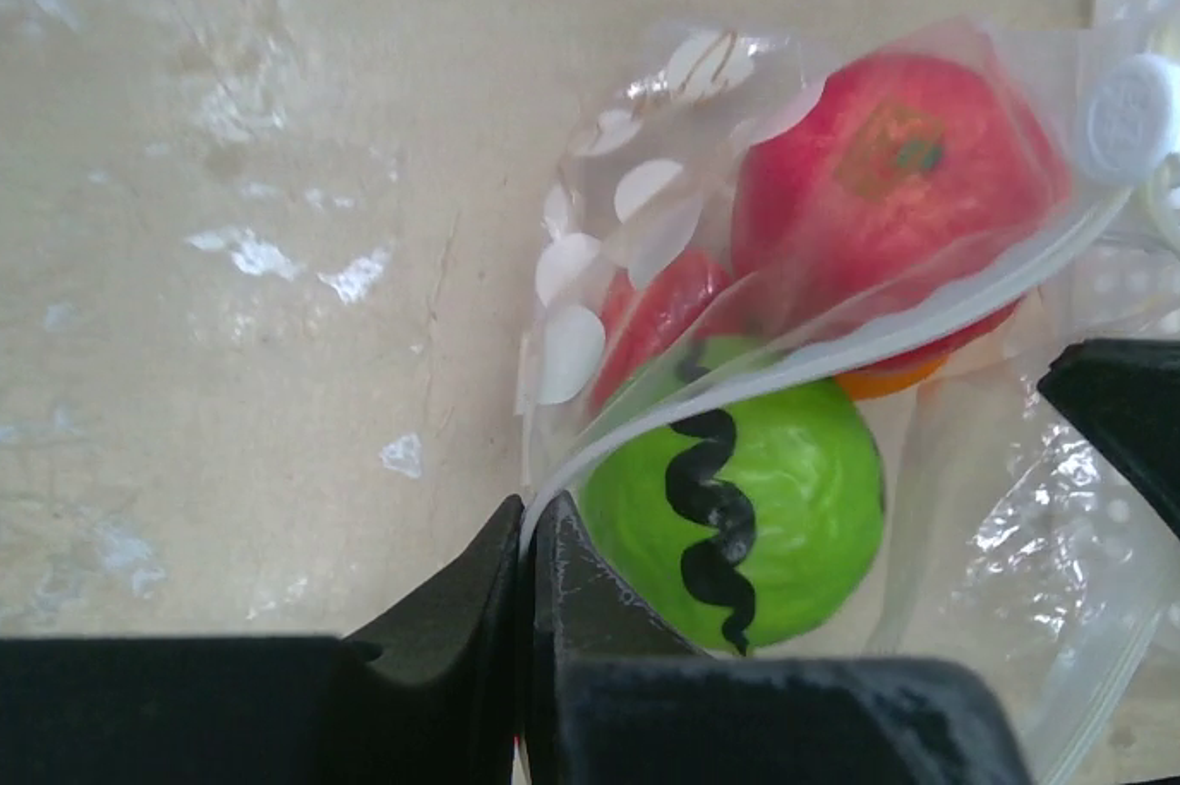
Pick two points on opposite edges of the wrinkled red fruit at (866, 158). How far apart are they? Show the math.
Actual span: about 5.2 cm
Opposite edges: (825, 84), (937, 286)
Apparent span = sqrt((937 - 825)^2 + (286 - 84)^2) = 231 px
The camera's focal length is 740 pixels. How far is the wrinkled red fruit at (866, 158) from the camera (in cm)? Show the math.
Distance from the camera = focal length * actual span / apparent span = 740 * 5.2 / 231 = 16.7 cm
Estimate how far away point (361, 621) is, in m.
0.289
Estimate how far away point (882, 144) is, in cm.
15.5
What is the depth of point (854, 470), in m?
0.162
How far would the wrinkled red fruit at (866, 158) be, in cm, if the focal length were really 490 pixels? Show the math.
Distance from the camera = focal length * actual span / apparent span = 490 * 5.2 / 231 = 11.0 cm
